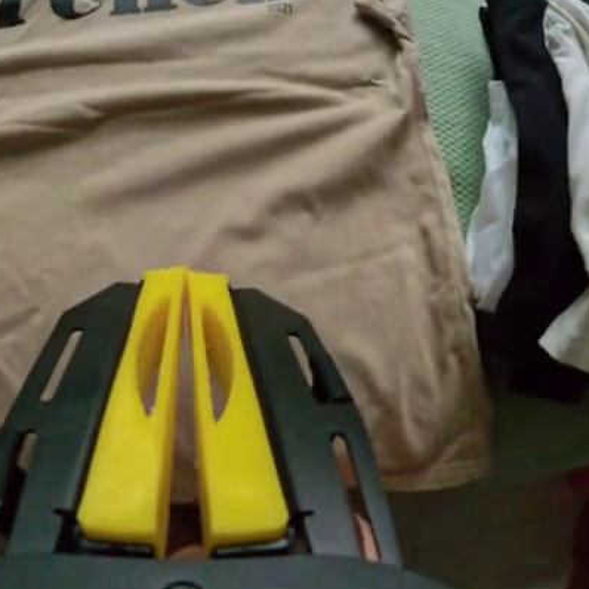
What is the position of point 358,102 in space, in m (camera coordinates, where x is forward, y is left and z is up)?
(0.297, -0.054, 0.143)

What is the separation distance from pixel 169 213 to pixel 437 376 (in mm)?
200

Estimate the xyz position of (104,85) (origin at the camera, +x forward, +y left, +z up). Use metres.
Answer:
(0.256, 0.133, 0.156)

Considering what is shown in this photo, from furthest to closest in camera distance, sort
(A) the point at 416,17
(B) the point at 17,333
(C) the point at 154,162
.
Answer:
1. (A) the point at 416,17
2. (C) the point at 154,162
3. (B) the point at 17,333

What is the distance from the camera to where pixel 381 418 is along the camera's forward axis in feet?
0.833

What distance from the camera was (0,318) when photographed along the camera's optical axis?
21.3 cm

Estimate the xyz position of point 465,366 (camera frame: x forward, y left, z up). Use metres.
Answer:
(0.253, -0.109, -0.044)

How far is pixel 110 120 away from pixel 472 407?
1.022 ft

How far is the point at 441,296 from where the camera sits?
0.264 m

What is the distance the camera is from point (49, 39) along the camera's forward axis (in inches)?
9.97

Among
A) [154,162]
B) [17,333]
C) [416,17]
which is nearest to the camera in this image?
[17,333]

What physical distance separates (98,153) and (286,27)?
0.614 ft

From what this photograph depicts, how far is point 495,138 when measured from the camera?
0.268 metres

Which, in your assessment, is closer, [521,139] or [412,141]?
[521,139]

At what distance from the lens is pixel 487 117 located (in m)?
0.325

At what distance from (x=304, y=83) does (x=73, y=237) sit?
20.3 cm

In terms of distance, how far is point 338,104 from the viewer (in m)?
0.294

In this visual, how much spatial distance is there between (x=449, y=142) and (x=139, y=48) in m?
0.250

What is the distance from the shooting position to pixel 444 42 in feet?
1.103

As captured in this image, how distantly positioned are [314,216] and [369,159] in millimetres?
61

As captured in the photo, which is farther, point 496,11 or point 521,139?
point 496,11

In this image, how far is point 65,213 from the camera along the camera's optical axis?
9.23 inches

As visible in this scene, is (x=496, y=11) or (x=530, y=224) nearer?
(x=530, y=224)
